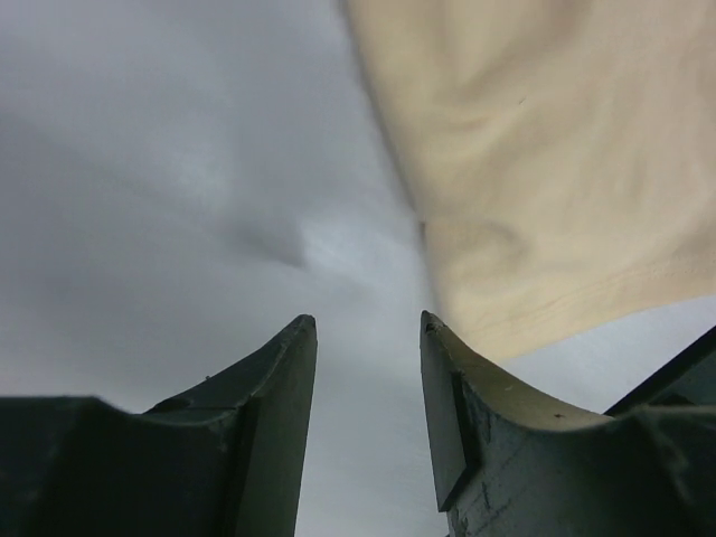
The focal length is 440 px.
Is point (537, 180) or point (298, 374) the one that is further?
point (537, 180)

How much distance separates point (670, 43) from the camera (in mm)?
147

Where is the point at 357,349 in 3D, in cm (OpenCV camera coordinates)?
(-0.3, 3.6, 19.7)

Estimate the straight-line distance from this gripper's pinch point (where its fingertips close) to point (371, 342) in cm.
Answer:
4.9

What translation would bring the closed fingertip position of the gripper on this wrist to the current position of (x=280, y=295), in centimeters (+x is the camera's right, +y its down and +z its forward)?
(-3.4, -0.9, 2.5)

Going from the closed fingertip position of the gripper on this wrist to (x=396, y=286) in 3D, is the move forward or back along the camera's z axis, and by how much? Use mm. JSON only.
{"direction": "forward", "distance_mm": 32}

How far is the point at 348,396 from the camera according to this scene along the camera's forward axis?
0.212 meters

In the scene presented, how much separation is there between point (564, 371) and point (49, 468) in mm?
242

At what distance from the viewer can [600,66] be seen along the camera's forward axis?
0.147 m

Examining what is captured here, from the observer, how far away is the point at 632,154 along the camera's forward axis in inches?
6.61

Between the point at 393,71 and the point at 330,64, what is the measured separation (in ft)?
0.065

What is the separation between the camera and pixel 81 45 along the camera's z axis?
120 millimetres

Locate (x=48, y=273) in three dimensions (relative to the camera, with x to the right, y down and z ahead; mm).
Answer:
(-111, 2, 152)

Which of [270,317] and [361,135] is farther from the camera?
[270,317]

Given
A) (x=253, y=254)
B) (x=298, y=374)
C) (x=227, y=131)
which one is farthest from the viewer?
(x=253, y=254)

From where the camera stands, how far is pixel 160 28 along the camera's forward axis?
0.395 feet

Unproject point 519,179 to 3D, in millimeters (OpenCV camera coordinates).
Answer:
(59, -34, 165)

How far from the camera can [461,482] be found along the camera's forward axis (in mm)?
82

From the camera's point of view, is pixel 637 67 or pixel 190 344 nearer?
pixel 637 67

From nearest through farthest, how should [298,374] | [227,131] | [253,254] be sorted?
[298,374]
[227,131]
[253,254]

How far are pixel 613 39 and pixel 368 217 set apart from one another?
0.331ft

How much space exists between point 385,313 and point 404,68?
0.097 meters

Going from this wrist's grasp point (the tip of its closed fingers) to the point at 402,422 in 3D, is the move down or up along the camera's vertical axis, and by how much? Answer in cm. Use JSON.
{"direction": "down", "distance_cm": 6.2}

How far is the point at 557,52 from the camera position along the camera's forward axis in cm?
14.2

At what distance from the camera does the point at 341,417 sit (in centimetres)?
22.0

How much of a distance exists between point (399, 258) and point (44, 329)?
0.138 m

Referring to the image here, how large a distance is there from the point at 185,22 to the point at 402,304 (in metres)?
0.126
